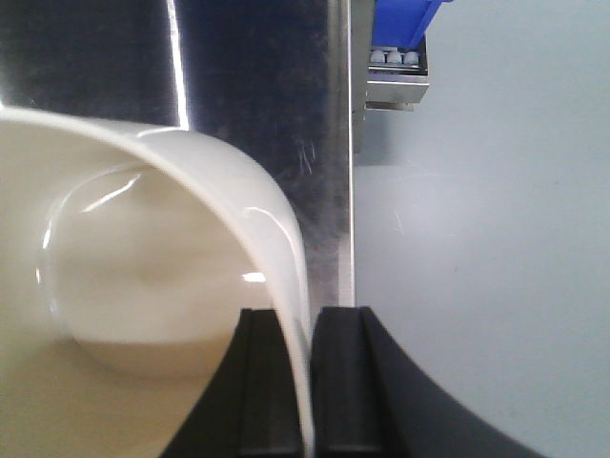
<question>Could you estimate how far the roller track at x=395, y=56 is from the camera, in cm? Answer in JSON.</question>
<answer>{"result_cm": 99.3}</answer>
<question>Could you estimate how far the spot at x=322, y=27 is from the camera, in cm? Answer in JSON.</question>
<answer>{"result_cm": 33.3}</answer>
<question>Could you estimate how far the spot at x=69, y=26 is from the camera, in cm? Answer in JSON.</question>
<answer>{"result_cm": 34.8}</answer>
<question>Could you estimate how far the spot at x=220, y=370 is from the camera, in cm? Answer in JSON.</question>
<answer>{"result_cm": 8.8}</answer>
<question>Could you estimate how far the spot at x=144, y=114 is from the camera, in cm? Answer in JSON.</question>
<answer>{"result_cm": 32.7}</answer>
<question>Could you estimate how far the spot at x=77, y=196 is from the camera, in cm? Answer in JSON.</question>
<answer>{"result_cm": 16.7}</answer>
